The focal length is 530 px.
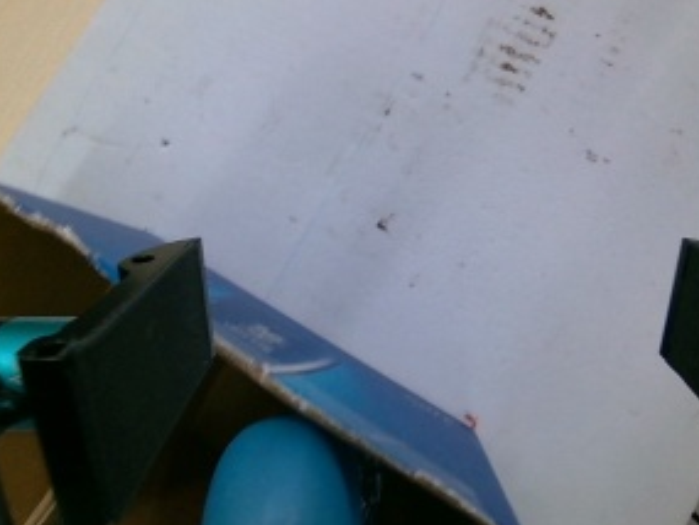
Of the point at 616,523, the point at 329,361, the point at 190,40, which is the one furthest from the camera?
the point at 190,40

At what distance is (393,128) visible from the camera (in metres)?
0.345

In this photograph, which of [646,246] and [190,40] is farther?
[190,40]

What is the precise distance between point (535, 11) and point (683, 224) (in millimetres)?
170

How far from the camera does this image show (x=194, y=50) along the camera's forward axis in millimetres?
363

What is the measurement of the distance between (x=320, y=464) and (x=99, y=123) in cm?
29.3

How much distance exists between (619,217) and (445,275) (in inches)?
4.62

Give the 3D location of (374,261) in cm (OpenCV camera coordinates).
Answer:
(1.6, -0.1, 33.9)

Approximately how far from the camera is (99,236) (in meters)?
0.216

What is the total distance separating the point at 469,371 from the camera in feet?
1.071

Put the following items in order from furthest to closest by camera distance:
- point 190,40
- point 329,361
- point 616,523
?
point 190,40, point 616,523, point 329,361

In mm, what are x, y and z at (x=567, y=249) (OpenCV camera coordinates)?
(138, -9, 327)

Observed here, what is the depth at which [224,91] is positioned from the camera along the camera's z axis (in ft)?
1.177

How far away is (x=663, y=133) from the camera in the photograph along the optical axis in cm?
32.7

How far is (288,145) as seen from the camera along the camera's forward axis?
13.83 inches

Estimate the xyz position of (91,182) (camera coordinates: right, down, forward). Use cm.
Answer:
(-17.0, -5.3, 36.2)

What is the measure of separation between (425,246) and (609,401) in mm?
147

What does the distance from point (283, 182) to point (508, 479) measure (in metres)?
0.233

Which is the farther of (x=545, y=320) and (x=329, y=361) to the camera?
(x=545, y=320)

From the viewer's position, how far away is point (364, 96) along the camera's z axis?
0.349m

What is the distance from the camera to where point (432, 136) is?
342 mm

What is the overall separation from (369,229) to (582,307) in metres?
0.143

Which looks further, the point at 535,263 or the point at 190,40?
the point at 190,40
